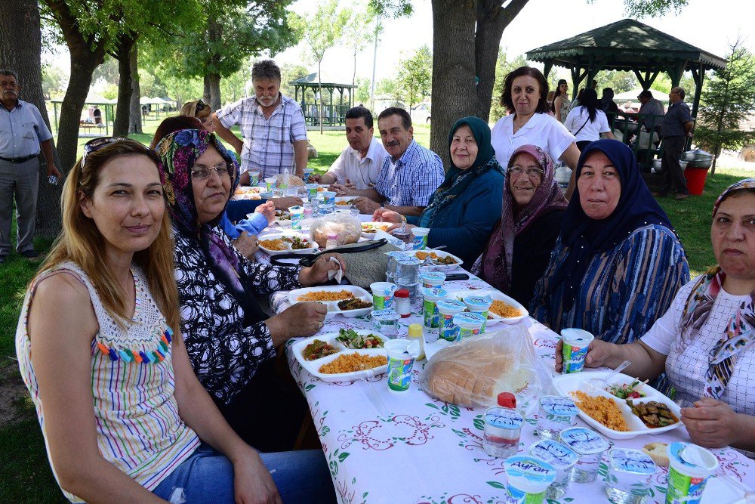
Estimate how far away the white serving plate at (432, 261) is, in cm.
310.9
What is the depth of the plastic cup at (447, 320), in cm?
212.1
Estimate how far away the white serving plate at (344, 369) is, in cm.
193.8
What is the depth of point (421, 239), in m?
3.328
